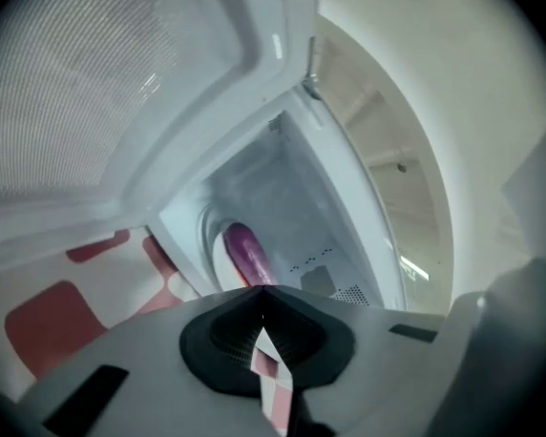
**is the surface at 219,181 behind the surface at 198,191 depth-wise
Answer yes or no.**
yes

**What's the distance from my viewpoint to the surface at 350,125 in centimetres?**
around 309.0 cm

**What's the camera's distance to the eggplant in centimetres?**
around 19.5 cm

